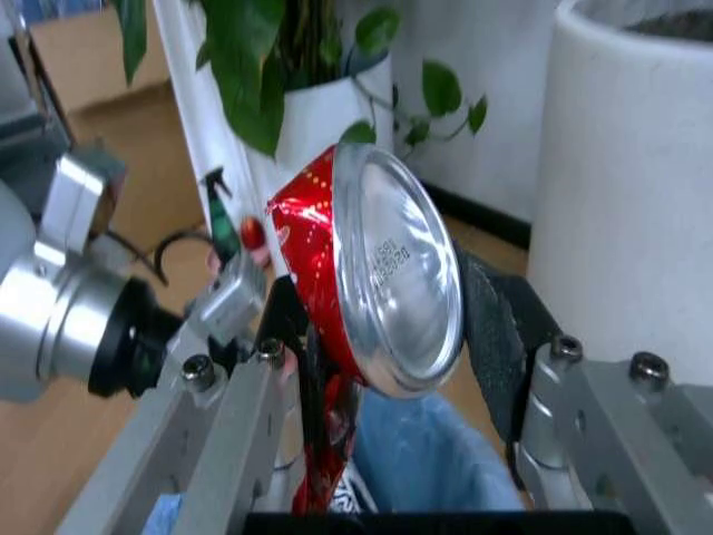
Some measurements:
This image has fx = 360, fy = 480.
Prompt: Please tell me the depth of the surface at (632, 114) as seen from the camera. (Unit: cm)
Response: roughly 25.5 centimetres

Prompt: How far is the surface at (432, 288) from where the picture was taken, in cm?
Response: roughly 12.5 centimetres

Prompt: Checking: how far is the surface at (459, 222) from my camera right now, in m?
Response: roughly 1.095 metres

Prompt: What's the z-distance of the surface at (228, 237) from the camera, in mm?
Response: roughly 1102 millimetres

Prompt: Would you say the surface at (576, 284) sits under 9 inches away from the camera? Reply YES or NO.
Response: NO

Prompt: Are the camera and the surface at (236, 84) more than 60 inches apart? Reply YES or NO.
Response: NO

